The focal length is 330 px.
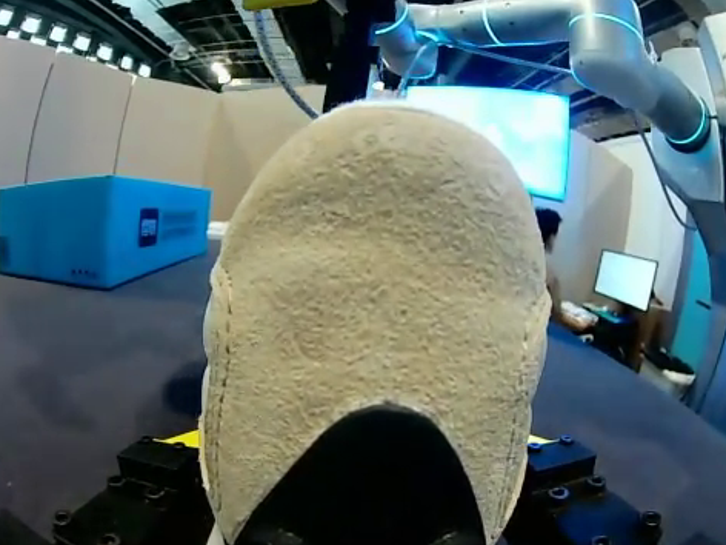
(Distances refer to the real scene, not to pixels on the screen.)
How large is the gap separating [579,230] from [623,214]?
74.1cm

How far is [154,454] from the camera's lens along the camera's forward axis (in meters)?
0.060

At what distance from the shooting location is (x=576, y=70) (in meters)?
0.318

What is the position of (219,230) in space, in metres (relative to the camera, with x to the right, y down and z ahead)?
(-0.864, -0.267, 1.822)

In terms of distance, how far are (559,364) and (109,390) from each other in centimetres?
38.8

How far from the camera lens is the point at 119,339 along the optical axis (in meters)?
0.204

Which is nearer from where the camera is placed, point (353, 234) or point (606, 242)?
point (353, 234)

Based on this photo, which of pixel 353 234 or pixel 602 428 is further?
pixel 602 428

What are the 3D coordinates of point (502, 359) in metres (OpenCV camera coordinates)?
(0.027, 0.016, 0.057)

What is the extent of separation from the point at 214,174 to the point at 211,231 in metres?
0.873

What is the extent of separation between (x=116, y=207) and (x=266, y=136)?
2.315 meters

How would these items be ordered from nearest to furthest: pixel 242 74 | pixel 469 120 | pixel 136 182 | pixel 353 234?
1. pixel 353 234
2. pixel 136 182
3. pixel 469 120
4. pixel 242 74

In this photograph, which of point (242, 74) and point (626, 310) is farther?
point (242, 74)

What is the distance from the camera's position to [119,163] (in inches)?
69.06

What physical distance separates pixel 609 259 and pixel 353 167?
2798mm

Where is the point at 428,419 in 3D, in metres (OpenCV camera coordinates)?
(0.011, 0.025, 0.052)

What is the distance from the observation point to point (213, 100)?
2.292 metres

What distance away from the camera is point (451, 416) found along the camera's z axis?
0.176 feet

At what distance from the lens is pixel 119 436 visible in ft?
0.357

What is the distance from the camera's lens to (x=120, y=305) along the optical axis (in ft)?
0.893

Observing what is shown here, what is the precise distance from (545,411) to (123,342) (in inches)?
12.74

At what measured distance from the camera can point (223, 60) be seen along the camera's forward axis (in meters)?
4.135

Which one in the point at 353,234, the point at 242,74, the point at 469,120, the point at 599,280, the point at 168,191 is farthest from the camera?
the point at 242,74
